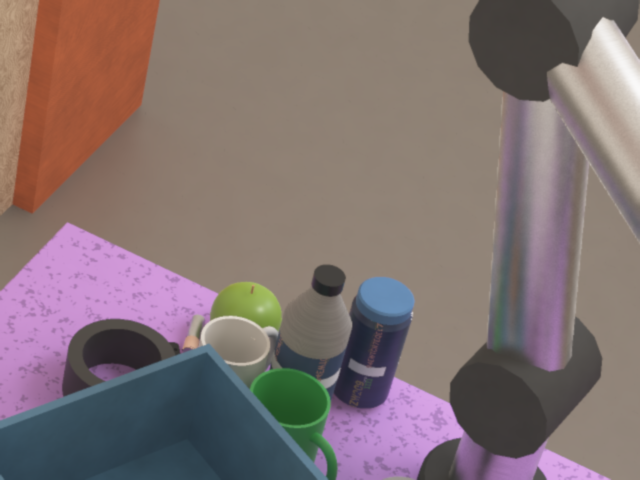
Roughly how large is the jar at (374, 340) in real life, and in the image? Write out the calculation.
Physical span ≈ 13.7 cm
Opposite edges: (357, 407), (390, 278)
Span in pixels = √((390 − 357)² + (407 − 278)²) = 133 px
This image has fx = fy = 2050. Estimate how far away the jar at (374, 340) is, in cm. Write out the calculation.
Distance from the camera = focal length × physical span ÷ span in pixels = 2050 × 13.7 ÷ 133 = 211.2 cm
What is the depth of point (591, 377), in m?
1.85
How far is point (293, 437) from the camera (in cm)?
187.5
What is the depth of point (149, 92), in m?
3.53
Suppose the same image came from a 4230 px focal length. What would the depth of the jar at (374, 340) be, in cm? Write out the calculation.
Distance from the camera = focal length × physical span ÷ span in pixels = 4230 × 13.7 ÷ 133 = 435.7 cm
